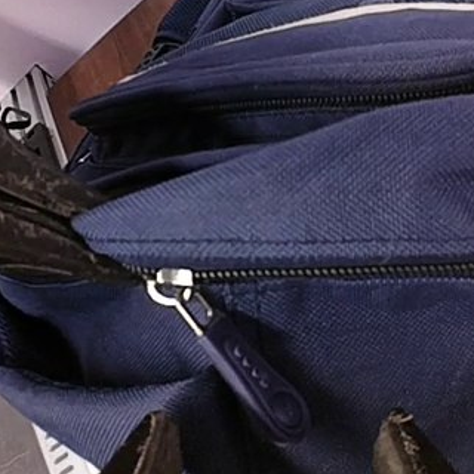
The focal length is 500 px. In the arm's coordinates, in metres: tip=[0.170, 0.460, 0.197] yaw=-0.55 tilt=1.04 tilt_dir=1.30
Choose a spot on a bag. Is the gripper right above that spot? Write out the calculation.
Bag: at (396, 160)
Where the gripper would land: (276, 434)
Gap right in the image ~ 0.036 m
Gap up in the image ~ 0.041 m
Image right, in the arm's axes = (cos(yaw), sin(yaw)) = (cos(-0.55), sin(-0.55)) = (0.853, -0.523)
Image up, in the arm's axes = (-sin(yaw), cos(yaw)) = (0.523, 0.853)
Move = gap right * image right + gap up * image up = 0.036 * (0.853, -0.523) + 0.041 * (0.523, 0.853) = (0.052, 0.016) m
Target = tip + move = (0.170, 0.460) + (0.052, 0.016) = (0.222, 0.476) m
Length of the move = sqrt(0.052**2 + 0.016**2) = 0.054 m
Lined up (within 0.02 m)? 0.054 >= 0.02, so no
